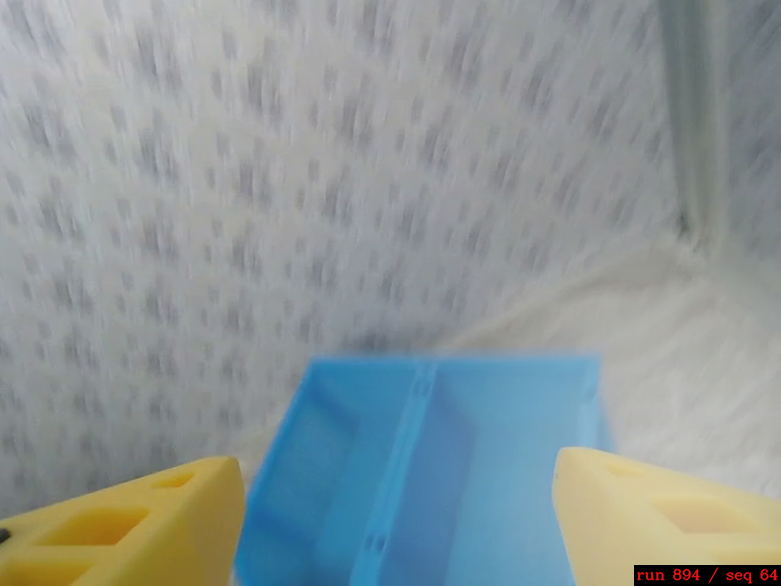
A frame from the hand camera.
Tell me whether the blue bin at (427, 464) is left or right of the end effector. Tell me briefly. Right for the blue bin at (427, 464).
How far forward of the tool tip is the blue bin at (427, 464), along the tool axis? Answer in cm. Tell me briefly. Roughly 24.1 centimetres ahead of the tips.
